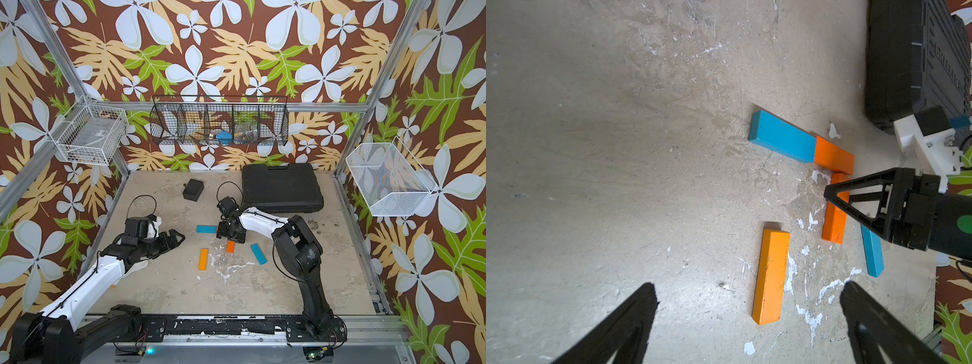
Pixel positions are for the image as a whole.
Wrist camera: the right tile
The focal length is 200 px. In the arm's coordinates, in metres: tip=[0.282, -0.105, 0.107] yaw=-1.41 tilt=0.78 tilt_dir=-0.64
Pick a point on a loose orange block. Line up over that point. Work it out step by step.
Loose orange block: pixel (771, 277)
Where the gripper would land: (685, 246)
Error right in the picture ≈ 0.086 m
Error up in the picture ≈ -0.040 m
Picture right, in the arm's axes = (cos(yaw), sin(yaw)) = (cos(-1.41), sin(-1.41)) = (0.160, -0.987)
Picture up, in the arm's axes = (-sin(yaw), cos(yaw)) = (0.987, 0.160)
Move = error right · picture right + error up · picture up = 0.086 · (0.160, -0.987) + (-0.040) · (0.987, 0.160) = (-0.026, -0.091) m
Target = tip + move = (0.282, -0.105) + (-0.026, -0.091) = (0.256, -0.196) m
Length of the move = √((-0.026)² + (-0.091)²) = 0.095 m
Already lined up (within 0.02 m)? 0.095 ≥ 0.02, so no
